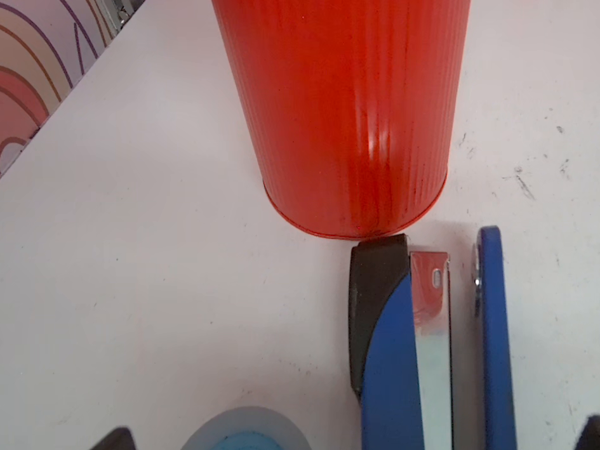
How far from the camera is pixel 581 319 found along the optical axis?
173 mm

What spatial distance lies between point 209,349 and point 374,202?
9.4 cm

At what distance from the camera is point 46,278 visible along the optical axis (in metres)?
0.23

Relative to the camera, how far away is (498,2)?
33.4 centimetres

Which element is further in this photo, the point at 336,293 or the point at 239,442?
the point at 336,293

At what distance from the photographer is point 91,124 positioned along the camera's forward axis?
0.30 meters

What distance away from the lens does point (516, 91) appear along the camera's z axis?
264mm

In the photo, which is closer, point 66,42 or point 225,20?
point 225,20

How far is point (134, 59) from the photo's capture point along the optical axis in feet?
1.12

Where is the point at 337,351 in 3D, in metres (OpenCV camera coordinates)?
(0.017, 0.050, 0.180)

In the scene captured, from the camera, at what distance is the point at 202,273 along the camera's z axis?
21.5cm

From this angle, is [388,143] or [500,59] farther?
[500,59]

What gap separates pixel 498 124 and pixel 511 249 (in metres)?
0.09

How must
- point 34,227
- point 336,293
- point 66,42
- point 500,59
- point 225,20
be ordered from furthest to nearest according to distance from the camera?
point 66,42 > point 500,59 > point 34,227 > point 336,293 > point 225,20

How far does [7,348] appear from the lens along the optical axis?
0.21 meters

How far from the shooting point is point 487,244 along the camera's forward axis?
0.525 ft

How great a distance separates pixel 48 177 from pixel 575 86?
337mm

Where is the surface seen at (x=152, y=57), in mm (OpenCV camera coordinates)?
(-113, -123, 341)

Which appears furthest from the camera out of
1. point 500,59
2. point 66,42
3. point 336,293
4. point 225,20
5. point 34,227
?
point 66,42

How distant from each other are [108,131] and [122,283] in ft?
0.39

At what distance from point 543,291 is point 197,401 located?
0.15m

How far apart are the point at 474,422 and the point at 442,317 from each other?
0.113 feet

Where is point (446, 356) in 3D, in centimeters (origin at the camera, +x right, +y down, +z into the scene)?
(5.2, 4.3, 14.8)
